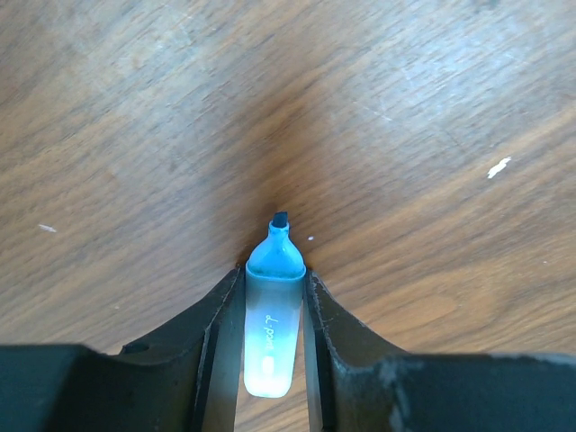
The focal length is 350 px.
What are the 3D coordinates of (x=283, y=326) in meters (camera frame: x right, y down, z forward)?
(-0.005, 0.046, 0.150)

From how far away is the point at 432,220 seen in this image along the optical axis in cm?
13.7

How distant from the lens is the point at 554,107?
11.5 cm

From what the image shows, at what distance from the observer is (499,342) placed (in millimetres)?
173

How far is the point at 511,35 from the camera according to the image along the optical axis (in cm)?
10.4

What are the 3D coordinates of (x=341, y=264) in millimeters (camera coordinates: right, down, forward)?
(20, 19, 147)

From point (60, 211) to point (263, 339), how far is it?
97 mm

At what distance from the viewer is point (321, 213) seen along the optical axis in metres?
0.135

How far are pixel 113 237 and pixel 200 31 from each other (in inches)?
3.36

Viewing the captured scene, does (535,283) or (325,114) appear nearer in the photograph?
(325,114)

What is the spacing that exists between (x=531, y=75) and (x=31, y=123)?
0.164 m

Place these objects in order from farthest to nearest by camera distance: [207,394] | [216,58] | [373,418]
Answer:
1. [216,58]
2. [207,394]
3. [373,418]

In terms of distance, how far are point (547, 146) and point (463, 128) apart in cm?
3.2

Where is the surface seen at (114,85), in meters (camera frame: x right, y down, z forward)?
(-0.057, -0.043, 0.110)

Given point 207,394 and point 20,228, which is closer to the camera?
point 207,394

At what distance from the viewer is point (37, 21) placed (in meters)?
0.101

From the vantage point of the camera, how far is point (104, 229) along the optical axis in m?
0.138

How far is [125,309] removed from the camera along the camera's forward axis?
160 millimetres

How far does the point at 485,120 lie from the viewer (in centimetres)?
11.7

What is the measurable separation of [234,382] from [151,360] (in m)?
0.060

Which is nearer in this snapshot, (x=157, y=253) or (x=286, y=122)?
(x=286, y=122)

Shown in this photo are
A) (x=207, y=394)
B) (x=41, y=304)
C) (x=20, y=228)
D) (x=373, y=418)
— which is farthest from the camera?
(x=41, y=304)

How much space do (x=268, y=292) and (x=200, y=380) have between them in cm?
6.2
